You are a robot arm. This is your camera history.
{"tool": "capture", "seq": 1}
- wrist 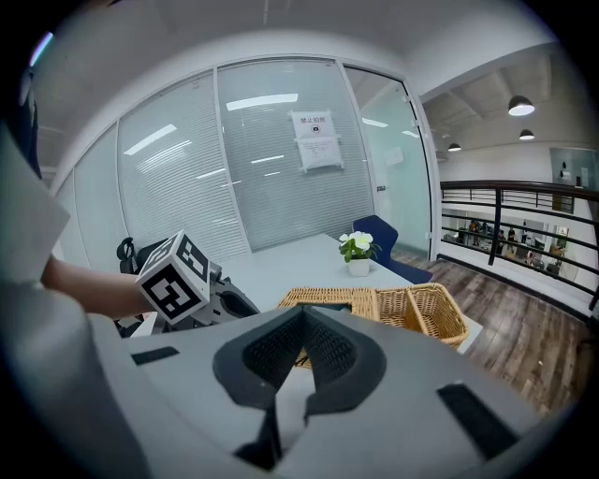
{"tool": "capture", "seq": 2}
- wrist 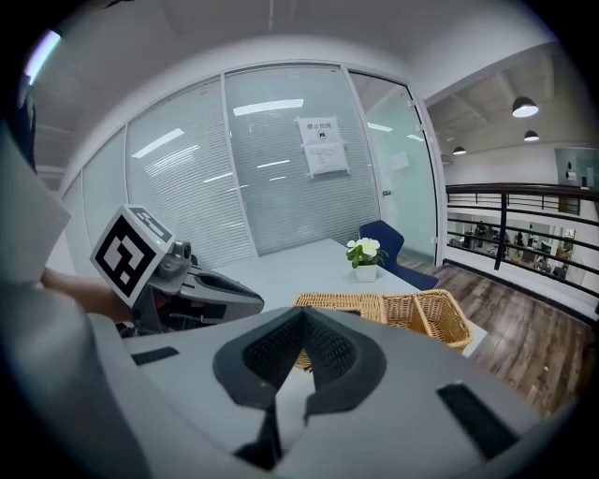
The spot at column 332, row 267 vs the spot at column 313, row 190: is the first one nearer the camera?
yes

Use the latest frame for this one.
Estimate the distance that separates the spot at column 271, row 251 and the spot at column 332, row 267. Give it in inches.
22.5 in

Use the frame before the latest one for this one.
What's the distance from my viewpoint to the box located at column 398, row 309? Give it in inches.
9.2 in

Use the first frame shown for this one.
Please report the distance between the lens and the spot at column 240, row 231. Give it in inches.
37.9 in

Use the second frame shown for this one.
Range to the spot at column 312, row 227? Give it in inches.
42.0 in

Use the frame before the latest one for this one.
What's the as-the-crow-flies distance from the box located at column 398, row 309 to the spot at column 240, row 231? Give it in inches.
39.0 in

